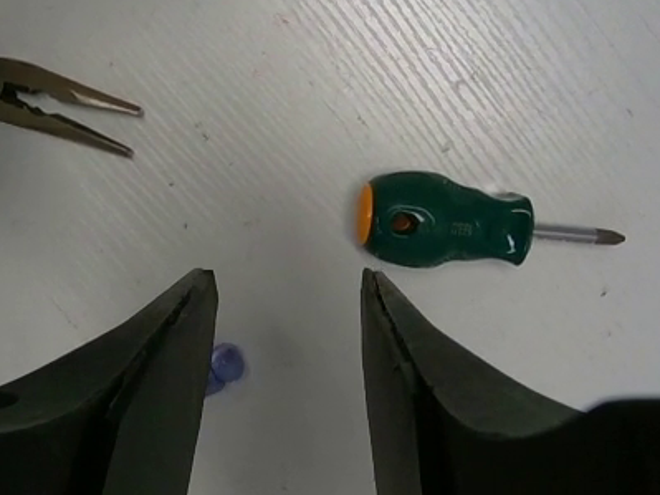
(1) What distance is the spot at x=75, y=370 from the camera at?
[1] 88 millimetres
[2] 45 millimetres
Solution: [1] 88 millimetres
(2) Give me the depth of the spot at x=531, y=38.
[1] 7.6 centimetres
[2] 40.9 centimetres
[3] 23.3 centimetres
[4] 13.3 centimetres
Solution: [3] 23.3 centimetres
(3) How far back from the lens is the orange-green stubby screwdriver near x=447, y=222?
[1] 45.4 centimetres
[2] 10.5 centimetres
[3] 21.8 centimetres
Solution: [3] 21.8 centimetres
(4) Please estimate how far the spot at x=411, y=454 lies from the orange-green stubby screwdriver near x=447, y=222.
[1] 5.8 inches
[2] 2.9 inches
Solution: [1] 5.8 inches
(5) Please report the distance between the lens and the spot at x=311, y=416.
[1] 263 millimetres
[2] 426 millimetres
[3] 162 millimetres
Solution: [1] 263 millimetres
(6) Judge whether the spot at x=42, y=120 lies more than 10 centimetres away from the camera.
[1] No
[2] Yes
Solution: [2] Yes
